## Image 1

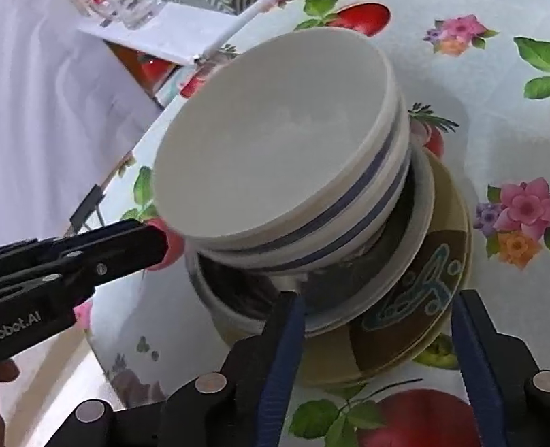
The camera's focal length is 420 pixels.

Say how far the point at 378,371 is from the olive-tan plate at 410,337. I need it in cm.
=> 2.1 cm
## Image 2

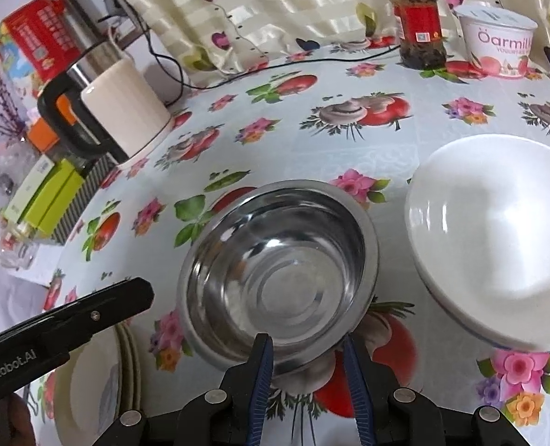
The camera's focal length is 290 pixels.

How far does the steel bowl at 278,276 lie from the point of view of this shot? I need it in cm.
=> 19.1 cm
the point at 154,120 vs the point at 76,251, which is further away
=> The point at 154,120
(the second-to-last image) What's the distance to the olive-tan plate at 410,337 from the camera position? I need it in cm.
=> 17.0 cm
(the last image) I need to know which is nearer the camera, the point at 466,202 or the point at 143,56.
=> The point at 466,202
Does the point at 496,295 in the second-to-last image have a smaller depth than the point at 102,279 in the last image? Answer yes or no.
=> Yes
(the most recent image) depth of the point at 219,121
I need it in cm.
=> 41.4 cm
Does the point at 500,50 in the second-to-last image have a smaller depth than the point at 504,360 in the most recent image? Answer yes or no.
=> No
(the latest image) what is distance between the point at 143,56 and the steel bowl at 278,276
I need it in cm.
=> 63.0 cm
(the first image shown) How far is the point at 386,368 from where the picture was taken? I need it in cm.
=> 17.1 cm
